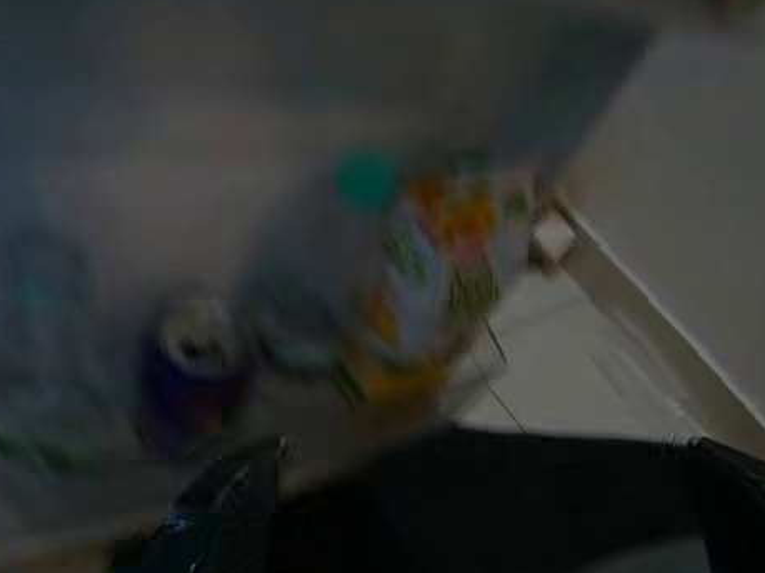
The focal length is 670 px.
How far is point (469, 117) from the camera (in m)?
0.352
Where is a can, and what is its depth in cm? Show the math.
Position in the image: (195, 370)
Edges: (140, 373), (250, 380)
Size in pixels = sqrt((250 - 140)^2 + (380 - 373)^2) = 110 px
Physical size ≈ 6.4 cm
Distance from the camera = focal length * physical size / size in pixels = 670 * 6.4 / 110 = 39.0 cm
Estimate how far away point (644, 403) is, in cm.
115.2
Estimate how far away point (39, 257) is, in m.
0.302
